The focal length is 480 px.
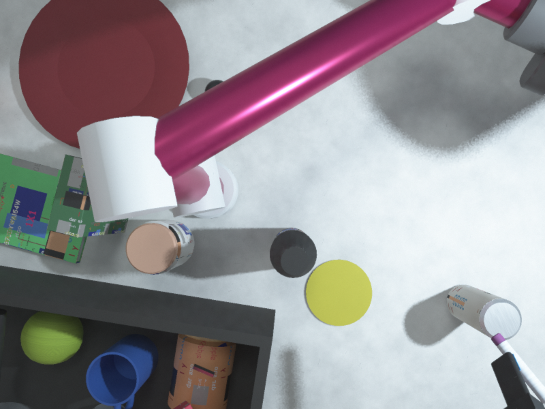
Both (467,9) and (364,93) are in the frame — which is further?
(364,93)

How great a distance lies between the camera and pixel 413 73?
74.8cm

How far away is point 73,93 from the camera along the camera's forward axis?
75.8cm

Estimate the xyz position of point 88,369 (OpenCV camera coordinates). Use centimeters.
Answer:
(-24.7, 22.2, 64.8)

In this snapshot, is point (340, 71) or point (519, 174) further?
point (519, 174)

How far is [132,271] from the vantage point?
753mm

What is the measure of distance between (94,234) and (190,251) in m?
0.147

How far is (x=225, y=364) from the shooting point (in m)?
0.674

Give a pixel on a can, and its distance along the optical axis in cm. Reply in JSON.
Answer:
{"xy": [484, 311], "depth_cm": 60.7}

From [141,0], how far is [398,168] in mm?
477

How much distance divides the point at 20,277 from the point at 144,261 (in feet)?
0.674

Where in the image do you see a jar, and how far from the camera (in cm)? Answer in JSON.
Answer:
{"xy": [197, 381], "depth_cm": 65.9}

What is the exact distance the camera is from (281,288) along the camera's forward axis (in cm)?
74.6

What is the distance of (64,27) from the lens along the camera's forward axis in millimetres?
757

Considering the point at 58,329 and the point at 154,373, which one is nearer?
the point at 58,329

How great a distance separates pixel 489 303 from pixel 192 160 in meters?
0.431

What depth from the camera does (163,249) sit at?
24.84 inches

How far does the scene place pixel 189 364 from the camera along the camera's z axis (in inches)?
26.06

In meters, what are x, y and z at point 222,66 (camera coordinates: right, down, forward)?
(-0.079, -0.217, 0.757)

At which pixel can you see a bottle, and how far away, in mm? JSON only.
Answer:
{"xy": [293, 254], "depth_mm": 517}
